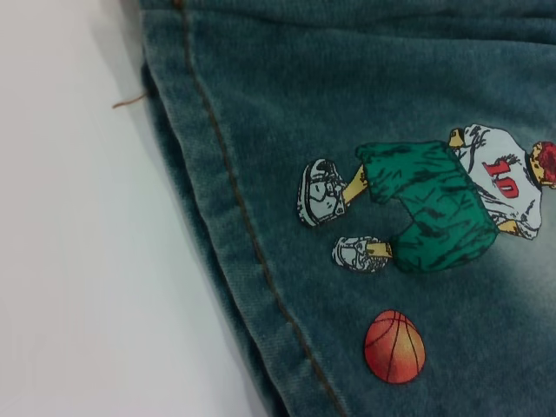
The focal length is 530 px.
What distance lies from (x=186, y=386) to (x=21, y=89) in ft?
0.36

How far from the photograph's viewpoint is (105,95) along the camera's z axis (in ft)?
0.61

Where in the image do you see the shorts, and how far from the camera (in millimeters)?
[234, 225], 191 millimeters

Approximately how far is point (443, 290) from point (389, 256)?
0.03m

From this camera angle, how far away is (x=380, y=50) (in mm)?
222

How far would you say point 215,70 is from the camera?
199 millimetres

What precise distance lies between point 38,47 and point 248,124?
2.98 inches

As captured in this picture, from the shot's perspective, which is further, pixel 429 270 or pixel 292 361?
pixel 429 270

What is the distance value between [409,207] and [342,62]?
0.217ft

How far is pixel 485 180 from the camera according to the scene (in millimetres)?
243

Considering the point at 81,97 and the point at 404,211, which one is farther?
the point at 404,211

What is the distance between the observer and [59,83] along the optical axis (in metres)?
0.18

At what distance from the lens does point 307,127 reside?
0.21m

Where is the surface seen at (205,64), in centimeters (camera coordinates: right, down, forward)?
(-2.5, -5.5, 19.8)

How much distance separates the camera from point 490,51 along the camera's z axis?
0.24 m

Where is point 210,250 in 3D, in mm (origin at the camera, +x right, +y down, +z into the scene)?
(-22, 14, 189)

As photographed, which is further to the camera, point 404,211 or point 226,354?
point 404,211

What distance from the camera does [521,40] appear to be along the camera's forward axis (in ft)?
0.84
